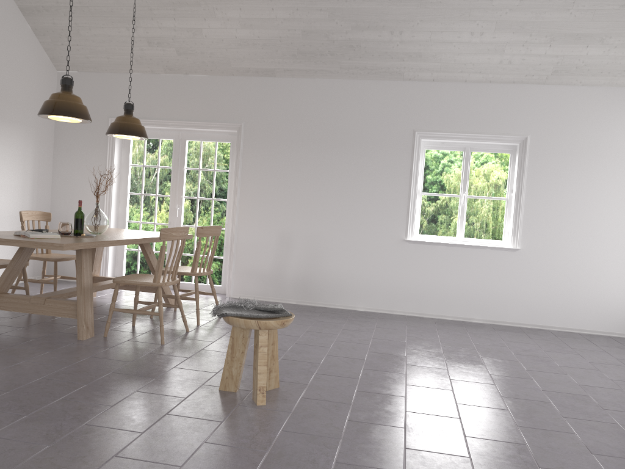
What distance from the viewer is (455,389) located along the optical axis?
11.7 ft

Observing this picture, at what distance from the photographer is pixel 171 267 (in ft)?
14.2

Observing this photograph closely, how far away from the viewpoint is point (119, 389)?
3.10 metres

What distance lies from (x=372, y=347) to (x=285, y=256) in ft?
7.01

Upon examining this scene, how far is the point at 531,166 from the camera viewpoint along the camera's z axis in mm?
5883

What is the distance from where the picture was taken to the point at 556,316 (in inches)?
232

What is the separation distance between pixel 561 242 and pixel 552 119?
132cm

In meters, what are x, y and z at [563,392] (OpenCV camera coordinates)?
(1.69, 1.07, 3.65)

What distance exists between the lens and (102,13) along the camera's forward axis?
5977mm

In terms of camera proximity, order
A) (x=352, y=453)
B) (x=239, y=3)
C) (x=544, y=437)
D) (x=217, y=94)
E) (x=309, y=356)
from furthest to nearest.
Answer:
1. (x=217, y=94)
2. (x=239, y=3)
3. (x=309, y=356)
4. (x=544, y=437)
5. (x=352, y=453)

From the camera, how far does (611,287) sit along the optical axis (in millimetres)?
5779

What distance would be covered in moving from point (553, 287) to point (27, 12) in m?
6.61

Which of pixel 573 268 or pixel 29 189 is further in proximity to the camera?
pixel 29 189

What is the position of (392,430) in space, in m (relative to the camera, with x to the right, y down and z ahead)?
(0.41, 1.01, 2.79)

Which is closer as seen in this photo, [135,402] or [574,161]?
[135,402]

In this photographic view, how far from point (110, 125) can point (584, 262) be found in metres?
5.12

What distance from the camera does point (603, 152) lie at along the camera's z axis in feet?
18.9

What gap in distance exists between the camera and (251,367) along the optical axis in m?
3.70

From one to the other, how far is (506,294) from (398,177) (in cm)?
176

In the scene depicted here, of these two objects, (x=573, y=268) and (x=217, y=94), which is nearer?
(x=573, y=268)

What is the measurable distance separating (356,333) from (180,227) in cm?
190

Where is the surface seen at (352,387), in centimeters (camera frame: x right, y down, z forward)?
(25, 97, 344)

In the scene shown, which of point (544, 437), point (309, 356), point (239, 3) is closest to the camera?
point (544, 437)
